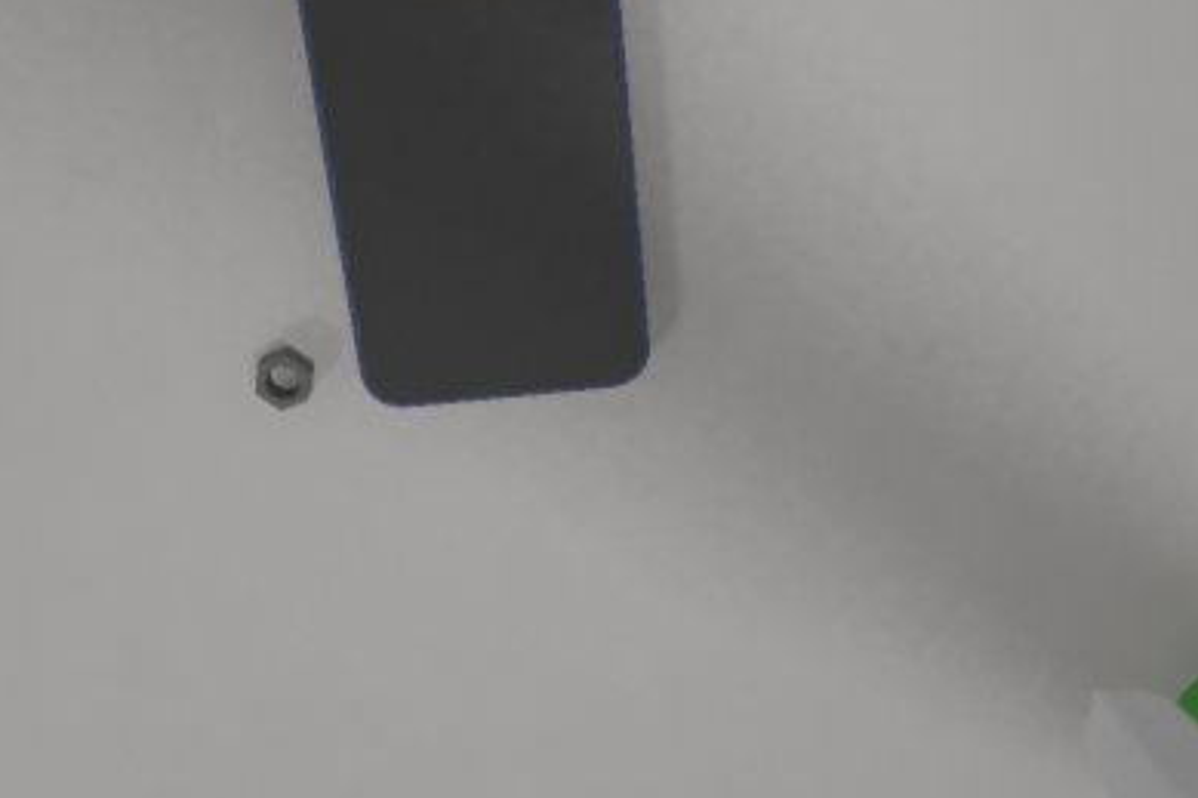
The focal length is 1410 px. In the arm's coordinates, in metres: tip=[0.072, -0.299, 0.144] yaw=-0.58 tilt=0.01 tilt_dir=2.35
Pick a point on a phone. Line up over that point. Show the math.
Phone: at (469, 66)
Spot straight below the gripper: (488, 85)
Gap right in the image ≈ -0.005 m
Gap up in the image ≈ 0.004 m
Image right, in the arm's axes = (cos(yaw), sin(yaw)) = (cos(-0.58), sin(-0.58)) = (0.836, -0.548)
Image up, in the arm's axes = (-sin(yaw), cos(yaw)) = (0.548, 0.836)
Move = gap right * image right + gap up * image up = -0.005 * (0.836, -0.548) + 0.004 * (0.548, 0.836) = (-0.002, 0.006) m
Target = tip + move = (0.072, -0.299) + (-0.002, 0.006) = (0.070, -0.293) m
Distance to move = sqrt((-0.002)^2 + 0.006^2) = 0.006 m
Lined up already (within 0.02 m)? 0.006 < 0.02, so yes
